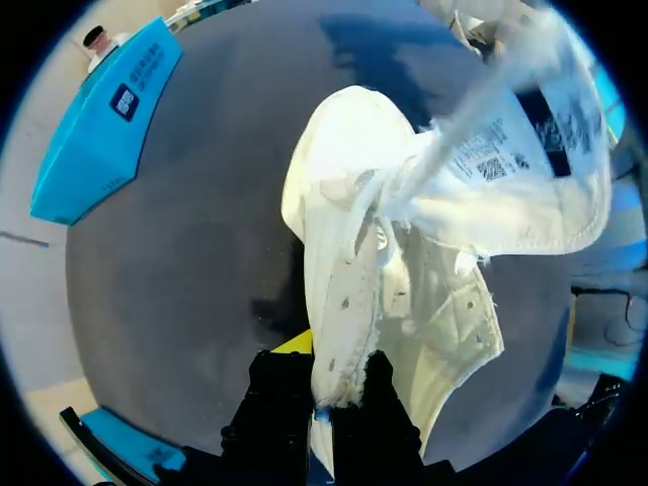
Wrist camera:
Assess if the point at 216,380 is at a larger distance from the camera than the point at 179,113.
No.
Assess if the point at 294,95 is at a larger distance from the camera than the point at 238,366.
Yes.
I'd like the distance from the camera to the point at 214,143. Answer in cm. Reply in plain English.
20.3cm or so.
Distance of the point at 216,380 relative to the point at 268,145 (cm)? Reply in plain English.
About 25.0cm, straight-line.
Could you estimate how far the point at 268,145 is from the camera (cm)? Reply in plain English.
Close to 19.8cm.
